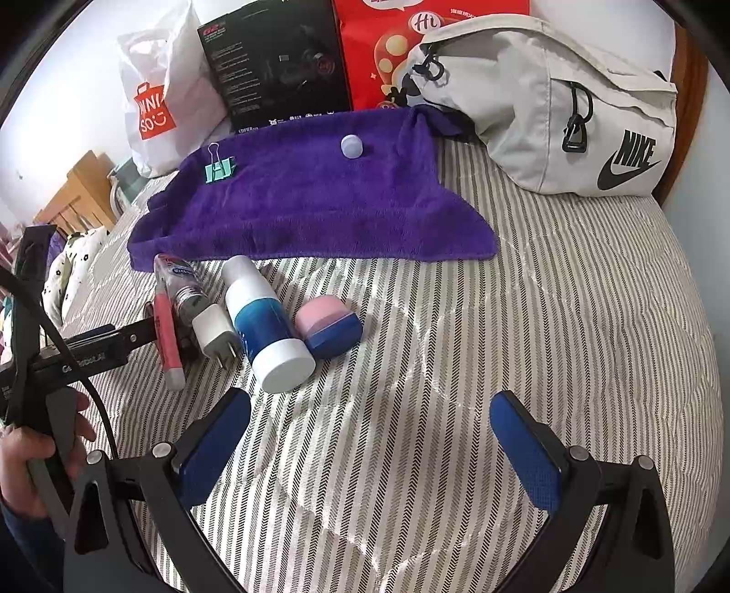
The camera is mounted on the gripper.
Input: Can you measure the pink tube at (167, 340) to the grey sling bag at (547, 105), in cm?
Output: Around 34.4 cm.
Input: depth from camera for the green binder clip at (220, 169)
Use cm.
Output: I'd estimate 29.6 cm.
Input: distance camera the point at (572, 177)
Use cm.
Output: That's 19.1 cm.
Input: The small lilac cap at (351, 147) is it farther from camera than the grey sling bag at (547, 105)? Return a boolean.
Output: true
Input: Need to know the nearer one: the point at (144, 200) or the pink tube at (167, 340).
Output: The pink tube at (167, 340), I think.
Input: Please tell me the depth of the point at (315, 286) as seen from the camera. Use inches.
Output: 8.0 in.
